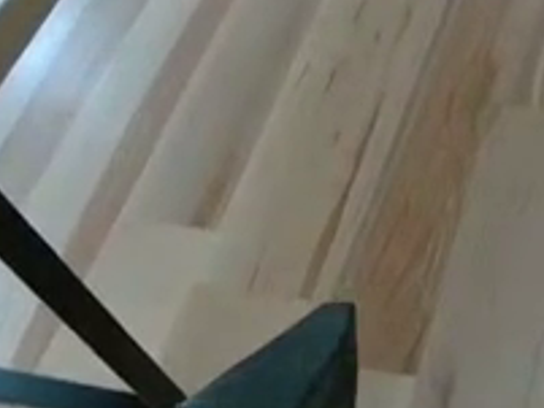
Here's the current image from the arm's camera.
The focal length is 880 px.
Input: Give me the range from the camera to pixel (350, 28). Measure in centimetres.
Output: 38.2 cm.
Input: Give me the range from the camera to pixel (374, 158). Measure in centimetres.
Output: 33.5 cm.
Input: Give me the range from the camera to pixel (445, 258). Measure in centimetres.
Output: 29.9 cm.
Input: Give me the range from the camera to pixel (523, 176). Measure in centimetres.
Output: 30.9 cm.
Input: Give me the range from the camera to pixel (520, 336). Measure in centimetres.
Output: 27.3 cm.
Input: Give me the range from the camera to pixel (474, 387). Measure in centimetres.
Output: 26.8 cm.
